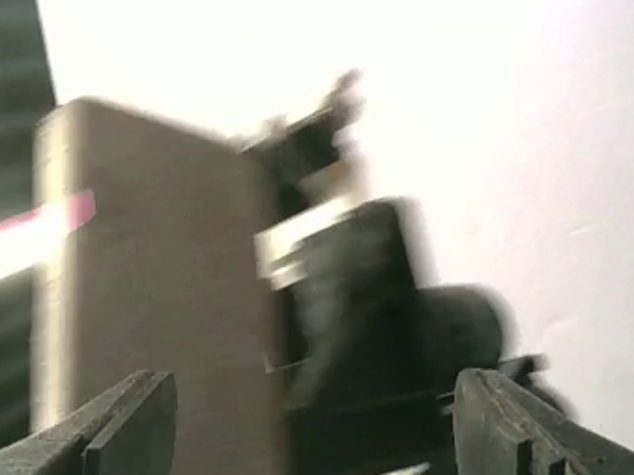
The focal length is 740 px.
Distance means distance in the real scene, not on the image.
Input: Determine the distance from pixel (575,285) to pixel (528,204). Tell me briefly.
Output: The distance separating pixel (575,285) and pixel (528,204) is roughly 8.4 cm.
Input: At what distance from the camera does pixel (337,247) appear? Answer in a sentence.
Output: The estimated depth of pixel (337,247) from the camera is 28.5 cm.
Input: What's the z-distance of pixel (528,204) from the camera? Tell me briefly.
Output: The z-distance from the camera to pixel (528,204) is 64.8 cm.
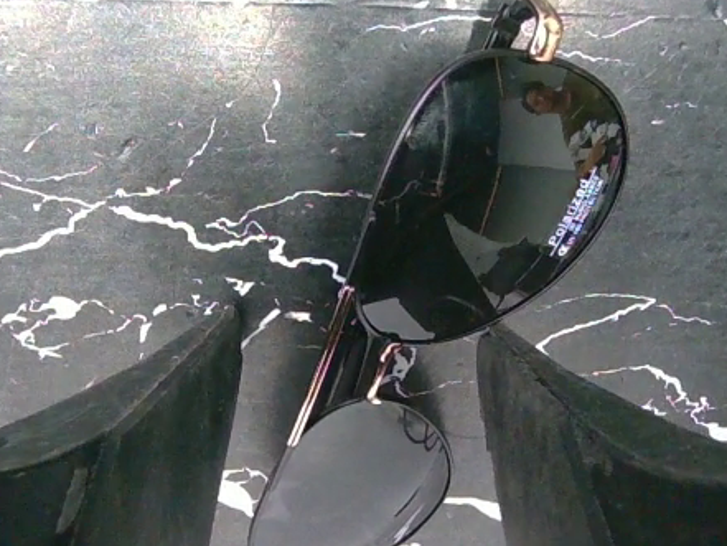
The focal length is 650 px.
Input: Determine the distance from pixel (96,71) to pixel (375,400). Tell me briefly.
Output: The distance separating pixel (96,71) and pixel (375,400) is roughly 9.6 cm.
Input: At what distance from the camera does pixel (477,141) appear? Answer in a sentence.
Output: The estimated depth of pixel (477,141) from the camera is 11.4 cm.
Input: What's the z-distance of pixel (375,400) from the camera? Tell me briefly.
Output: The z-distance from the camera to pixel (375,400) is 15.7 cm.
